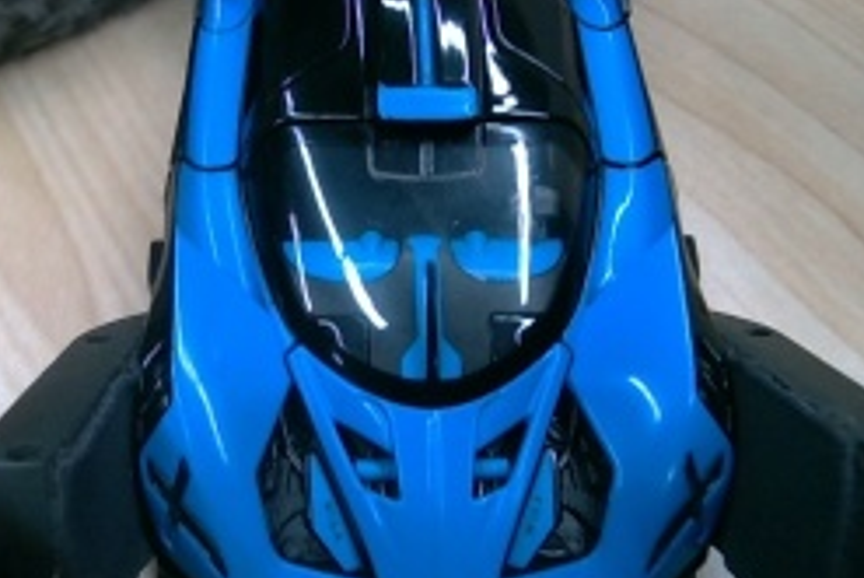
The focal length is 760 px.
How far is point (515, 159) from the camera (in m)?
0.077
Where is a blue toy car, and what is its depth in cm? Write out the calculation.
Location: (435, 457)
Edge pixels: (155, 299), (697, 299)
Size in pixels = 697 − 155 = 542 px
Actual size ≈ 5.5 cm
Distance from the camera = focal length × actual size / size in pixels = 760 × 5.5 / 542 = 7.7 cm
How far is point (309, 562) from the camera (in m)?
0.070
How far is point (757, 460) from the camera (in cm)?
7.5
